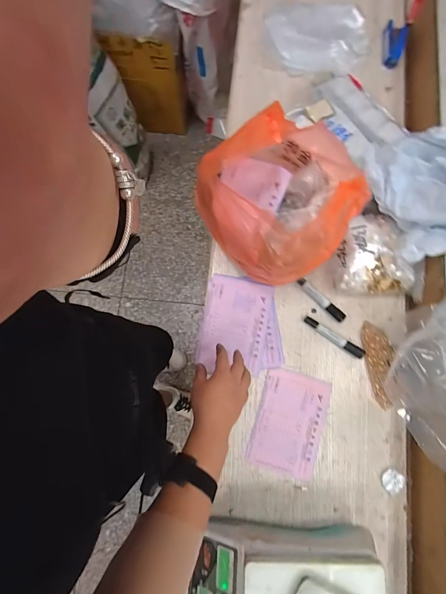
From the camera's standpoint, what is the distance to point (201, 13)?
0.97m

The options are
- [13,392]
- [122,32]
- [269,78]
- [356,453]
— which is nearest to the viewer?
[13,392]

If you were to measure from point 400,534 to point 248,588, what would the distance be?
32.1cm

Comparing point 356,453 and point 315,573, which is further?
point 356,453

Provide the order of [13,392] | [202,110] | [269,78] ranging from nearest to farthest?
[13,392] → [269,78] → [202,110]

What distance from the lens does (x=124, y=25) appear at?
103.1 cm

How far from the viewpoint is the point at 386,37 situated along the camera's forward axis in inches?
30.82

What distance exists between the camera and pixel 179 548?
0.33 m

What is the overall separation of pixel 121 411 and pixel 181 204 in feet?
3.76

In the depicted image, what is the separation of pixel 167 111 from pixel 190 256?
2.227ft

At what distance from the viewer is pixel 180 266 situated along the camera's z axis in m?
1.44

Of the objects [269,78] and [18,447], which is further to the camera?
[269,78]

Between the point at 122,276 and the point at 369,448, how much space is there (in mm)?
1170

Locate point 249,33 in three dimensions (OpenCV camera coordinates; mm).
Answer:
(68, -665, 770)

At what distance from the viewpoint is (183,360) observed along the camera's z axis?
1307 millimetres

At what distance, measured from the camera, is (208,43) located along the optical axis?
111.7 cm

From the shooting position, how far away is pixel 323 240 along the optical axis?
49.3 centimetres

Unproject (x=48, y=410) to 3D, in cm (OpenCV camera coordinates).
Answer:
(-29.8, 19.4, 52.3)

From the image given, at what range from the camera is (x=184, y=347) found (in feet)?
4.47

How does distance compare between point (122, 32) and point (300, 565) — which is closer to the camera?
point (300, 565)

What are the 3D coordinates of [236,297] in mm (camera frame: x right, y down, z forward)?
(29, 1, 644)

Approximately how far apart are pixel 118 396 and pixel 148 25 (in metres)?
1.20

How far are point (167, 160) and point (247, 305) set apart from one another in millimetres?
1161
